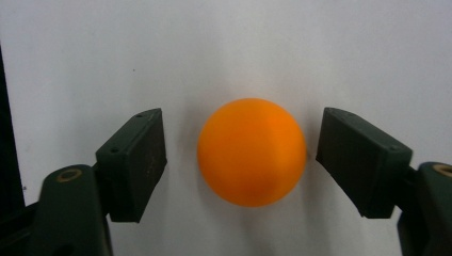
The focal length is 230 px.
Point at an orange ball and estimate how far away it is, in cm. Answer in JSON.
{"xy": [248, 168], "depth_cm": 7.9}
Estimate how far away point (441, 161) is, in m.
0.10
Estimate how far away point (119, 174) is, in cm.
6.5
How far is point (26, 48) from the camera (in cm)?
12.1
